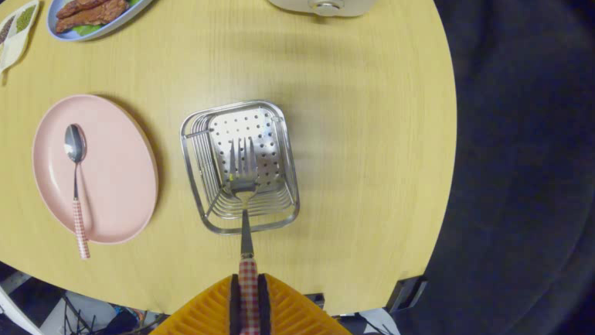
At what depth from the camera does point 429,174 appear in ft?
1.04

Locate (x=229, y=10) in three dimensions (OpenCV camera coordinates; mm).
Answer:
(-68, -209, 224)

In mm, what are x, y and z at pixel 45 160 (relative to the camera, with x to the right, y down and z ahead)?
(-338, -12, 206)

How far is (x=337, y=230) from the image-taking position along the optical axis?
0.31m

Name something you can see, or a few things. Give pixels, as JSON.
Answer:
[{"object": "checked-handled steel fork", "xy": [245, 196]}, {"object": "wire cutlery holder", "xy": [285, 196]}]

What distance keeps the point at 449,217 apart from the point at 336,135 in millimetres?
254

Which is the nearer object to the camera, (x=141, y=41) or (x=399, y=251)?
(x=141, y=41)

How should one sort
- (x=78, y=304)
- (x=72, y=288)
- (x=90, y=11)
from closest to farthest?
(x=90, y=11), (x=72, y=288), (x=78, y=304)

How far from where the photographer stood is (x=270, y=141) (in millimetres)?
256

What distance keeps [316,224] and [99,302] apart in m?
1.70

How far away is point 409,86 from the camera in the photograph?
28.2 cm

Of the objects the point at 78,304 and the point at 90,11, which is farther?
the point at 78,304

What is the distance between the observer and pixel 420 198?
32.2 cm

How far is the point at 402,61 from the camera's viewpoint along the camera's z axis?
0.895ft

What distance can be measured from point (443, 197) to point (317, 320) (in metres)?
0.32

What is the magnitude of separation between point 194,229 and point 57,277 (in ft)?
1.21

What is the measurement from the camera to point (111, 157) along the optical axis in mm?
236

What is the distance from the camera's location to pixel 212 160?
249 millimetres
